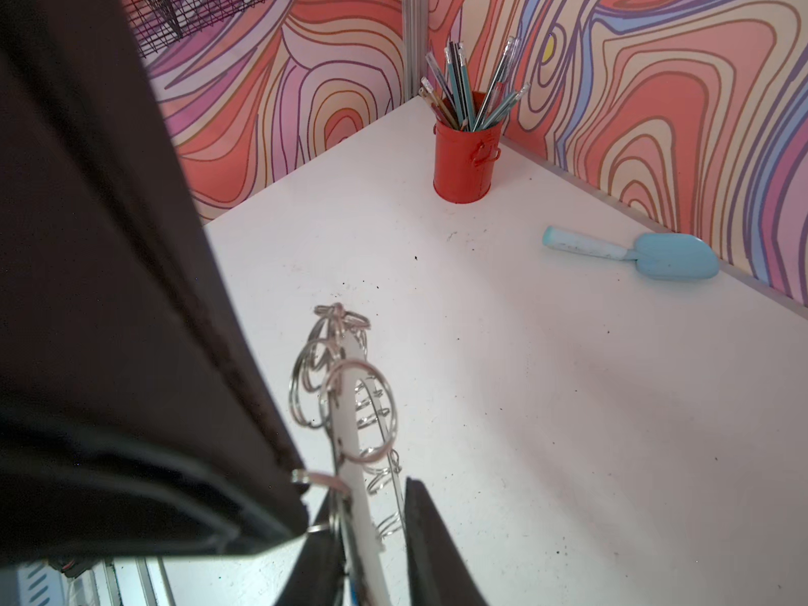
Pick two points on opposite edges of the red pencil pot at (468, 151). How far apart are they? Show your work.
Physical span ≈ 10.5 cm
Edge pixels: (468, 132), (468, 202)
Span in the image = 202 − 132 = 70 px
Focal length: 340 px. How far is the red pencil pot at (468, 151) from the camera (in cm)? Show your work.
Depth = focal length × physical span ÷ span in the image = 340 × 10.5 ÷ 70 = 51.0 cm
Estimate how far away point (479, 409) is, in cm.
38.5
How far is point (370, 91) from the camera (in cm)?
69.2
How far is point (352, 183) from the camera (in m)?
0.600
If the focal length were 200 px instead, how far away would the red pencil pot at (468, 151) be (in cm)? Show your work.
Depth = focal length × physical span ÷ span in the image = 200 × 10.5 ÷ 70 = 30.0 cm
